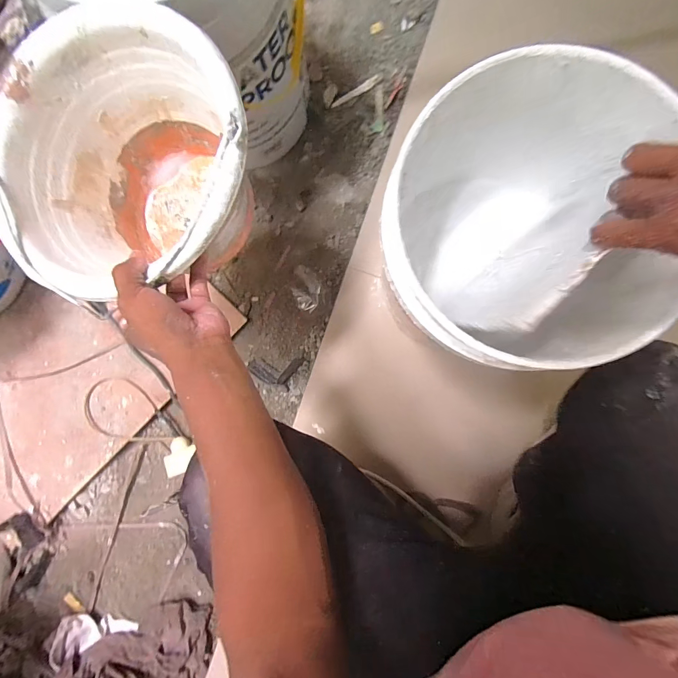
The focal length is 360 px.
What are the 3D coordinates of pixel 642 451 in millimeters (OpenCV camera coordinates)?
(339, 126, 392)

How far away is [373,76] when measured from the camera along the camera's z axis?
2.282 ft

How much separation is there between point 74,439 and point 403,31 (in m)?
1.019

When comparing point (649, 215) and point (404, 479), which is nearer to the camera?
point (649, 215)

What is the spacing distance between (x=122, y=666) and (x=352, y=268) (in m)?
0.876

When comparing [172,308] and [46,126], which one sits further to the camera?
[46,126]

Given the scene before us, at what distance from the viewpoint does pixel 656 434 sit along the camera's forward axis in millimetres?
387

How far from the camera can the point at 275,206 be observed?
71.3 centimetres

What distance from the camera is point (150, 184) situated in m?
0.479

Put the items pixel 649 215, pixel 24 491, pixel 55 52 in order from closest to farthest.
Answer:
pixel 649 215
pixel 55 52
pixel 24 491

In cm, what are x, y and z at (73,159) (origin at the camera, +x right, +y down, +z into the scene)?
(-28.7, -19.5, 39.7)

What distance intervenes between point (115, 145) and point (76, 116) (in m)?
0.046

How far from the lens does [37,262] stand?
337 millimetres

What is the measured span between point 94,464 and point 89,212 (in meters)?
0.537

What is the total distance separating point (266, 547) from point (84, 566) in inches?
29.11

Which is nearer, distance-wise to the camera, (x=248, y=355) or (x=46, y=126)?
(x=46, y=126)

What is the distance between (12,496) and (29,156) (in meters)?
0.692

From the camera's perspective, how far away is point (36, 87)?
347 millimetres

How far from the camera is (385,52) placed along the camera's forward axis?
2.269 feet

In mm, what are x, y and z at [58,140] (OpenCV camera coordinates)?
(-290, -205, 379)

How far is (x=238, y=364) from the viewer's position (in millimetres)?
297

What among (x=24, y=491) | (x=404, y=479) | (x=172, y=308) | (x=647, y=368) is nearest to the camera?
(x=172, y=308)

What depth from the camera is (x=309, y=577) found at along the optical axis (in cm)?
25.6
